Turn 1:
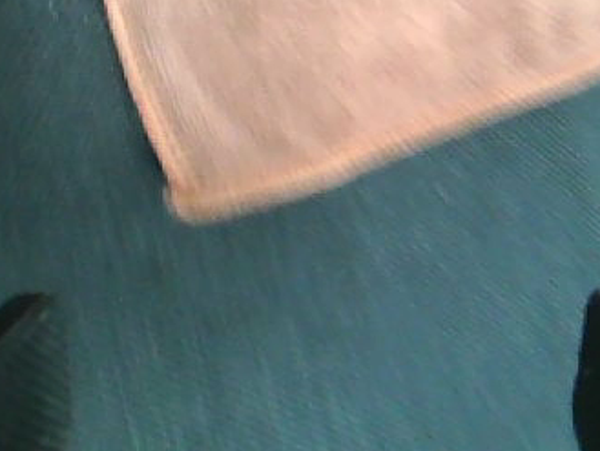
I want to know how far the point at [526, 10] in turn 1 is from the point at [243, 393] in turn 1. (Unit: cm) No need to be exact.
13 cm.
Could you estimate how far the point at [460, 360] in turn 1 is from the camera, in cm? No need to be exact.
24 cm.
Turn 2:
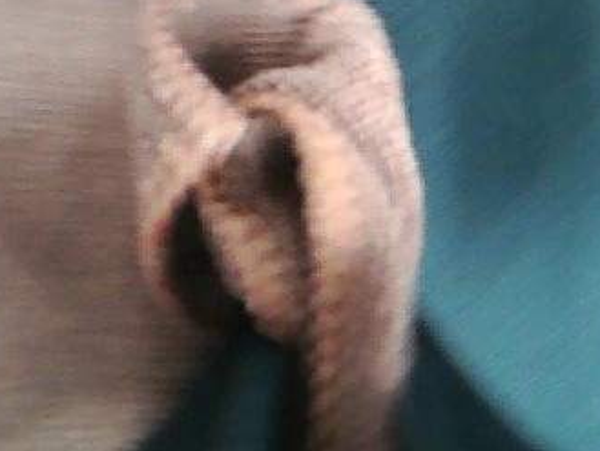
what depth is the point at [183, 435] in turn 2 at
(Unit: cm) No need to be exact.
8 cm.
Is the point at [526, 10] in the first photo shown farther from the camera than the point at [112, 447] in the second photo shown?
Yes.
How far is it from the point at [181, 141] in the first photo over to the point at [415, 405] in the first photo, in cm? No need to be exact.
9 cm.
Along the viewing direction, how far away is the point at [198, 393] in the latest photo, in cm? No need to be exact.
9 cm.
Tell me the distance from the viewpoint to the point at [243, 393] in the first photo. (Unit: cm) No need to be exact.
21 cm.
